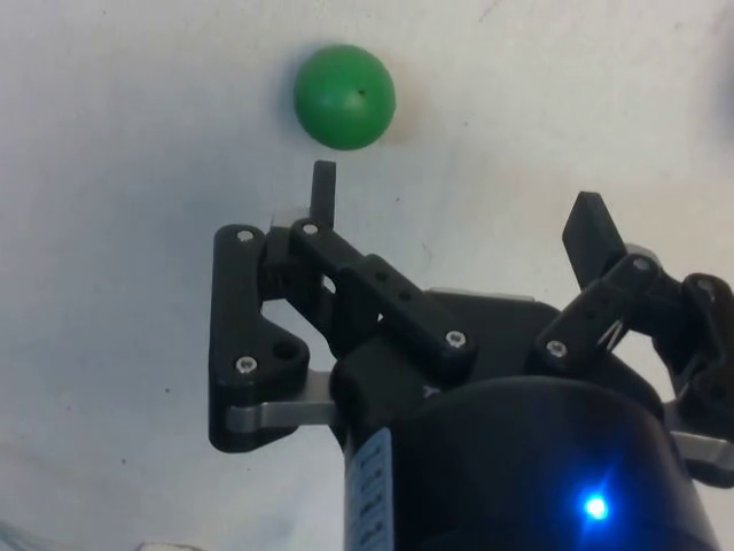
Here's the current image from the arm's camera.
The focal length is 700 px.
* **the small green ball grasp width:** 4.2 cm
